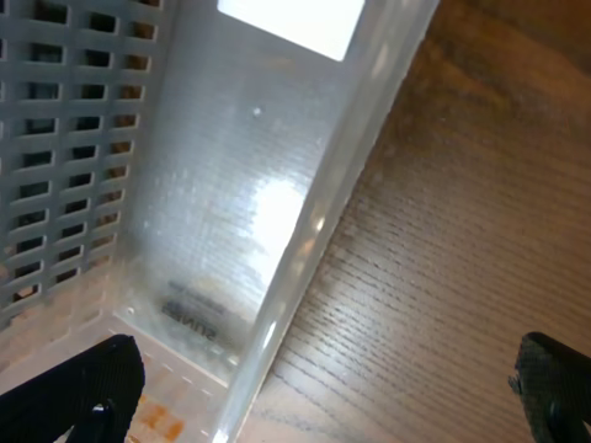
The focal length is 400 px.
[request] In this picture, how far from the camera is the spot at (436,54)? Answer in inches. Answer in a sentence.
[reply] The spot at (436,54) appears at a camera distance of 5.7 in.
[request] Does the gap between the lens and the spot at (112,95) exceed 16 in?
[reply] No
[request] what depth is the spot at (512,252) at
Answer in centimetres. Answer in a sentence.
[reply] In this image, the depth of the spot at (512,252) is roughly 15.6 cm.
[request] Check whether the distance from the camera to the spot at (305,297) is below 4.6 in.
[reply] No
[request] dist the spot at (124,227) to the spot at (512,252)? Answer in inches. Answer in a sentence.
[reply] distance from the spot at (124,227) to the spot at (512,252) is roughly 7.5 in
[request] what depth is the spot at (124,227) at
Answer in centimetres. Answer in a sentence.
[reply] From where the picture was taken, the spot at (124,227) is about 22.0 cm away.
